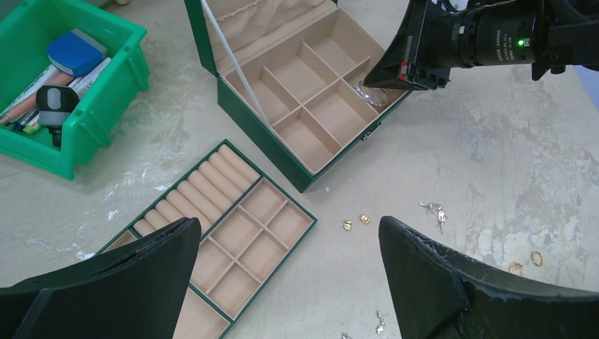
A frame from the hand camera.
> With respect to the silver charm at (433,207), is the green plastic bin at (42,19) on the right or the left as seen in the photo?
left
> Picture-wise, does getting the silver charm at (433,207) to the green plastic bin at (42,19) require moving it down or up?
up
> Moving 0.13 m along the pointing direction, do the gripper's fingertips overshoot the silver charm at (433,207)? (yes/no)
no
